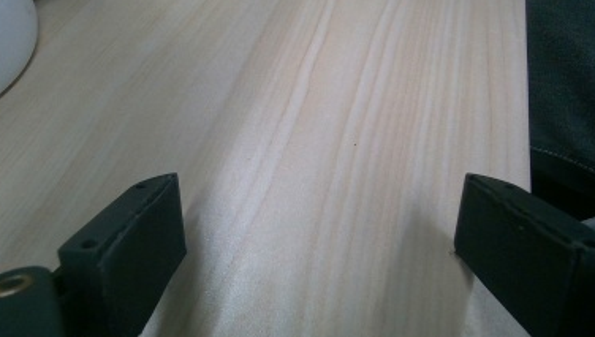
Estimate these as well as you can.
### between the spot at (312, 90) and the spot at (401, 323) which is further from camera
A: the spot at (312, 90)
B: the spot at (401, 323)
A

### Range to the spot at (488, 336)?
A: 4 in
B: 2 in
A

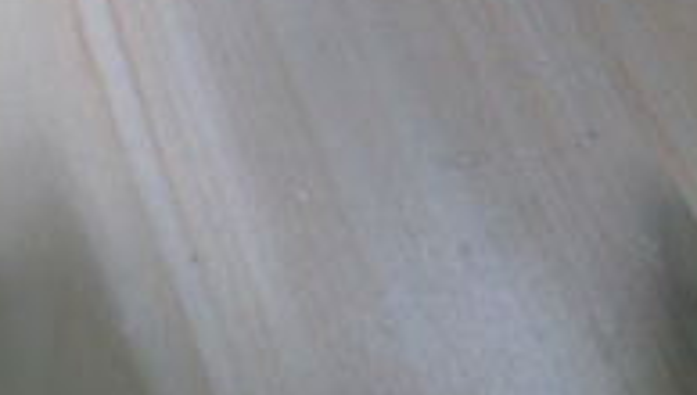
### Range to the spot at (95, 368)?
A: 5 in
B: 4 in
B

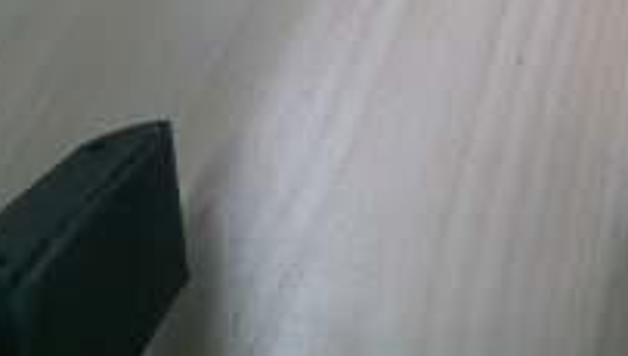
### Range to the spot at (174, 348)?
A: 7 in
B: 2 in
C: 12 in
D: 4 in
D

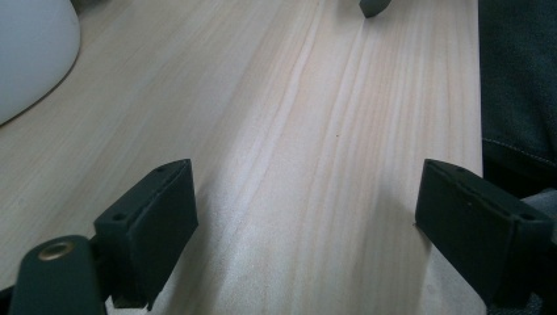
### Range to the spot at (449, 24)?
A: 3 in
B: 7 in
B

